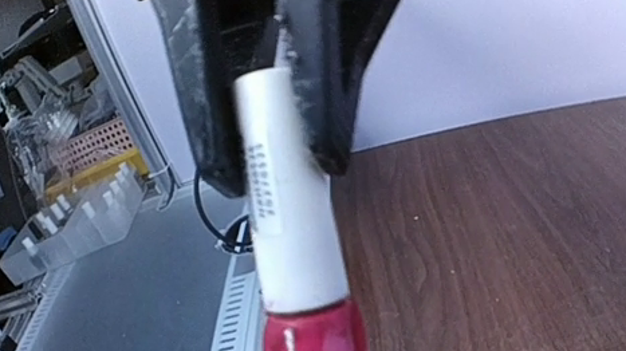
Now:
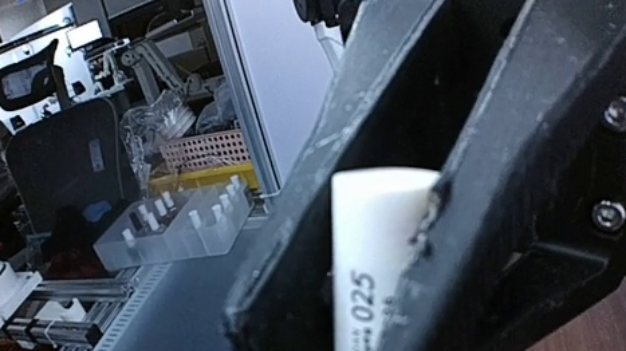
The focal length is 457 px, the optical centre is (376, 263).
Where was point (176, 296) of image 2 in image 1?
[81, 290]
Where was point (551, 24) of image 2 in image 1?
out of view
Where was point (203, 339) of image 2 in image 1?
[109, 322]
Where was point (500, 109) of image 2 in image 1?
moved
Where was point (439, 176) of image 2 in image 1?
moved
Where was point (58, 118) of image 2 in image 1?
out of view
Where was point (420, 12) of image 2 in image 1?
moved
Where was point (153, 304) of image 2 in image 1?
[61, 303]
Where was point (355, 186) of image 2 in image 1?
moved
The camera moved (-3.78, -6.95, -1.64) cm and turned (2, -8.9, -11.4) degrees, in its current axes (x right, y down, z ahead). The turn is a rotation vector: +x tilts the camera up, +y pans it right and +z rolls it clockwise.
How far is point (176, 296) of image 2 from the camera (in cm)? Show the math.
Match in image 1: (81, 290)
Lens distortion: too large to triangulate
Depth by eye ≈ 66.5 cm
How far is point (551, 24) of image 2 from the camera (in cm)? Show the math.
Match in image 1: out of view, so can't triangulate
Depth by eye ≈ 6.2 cm
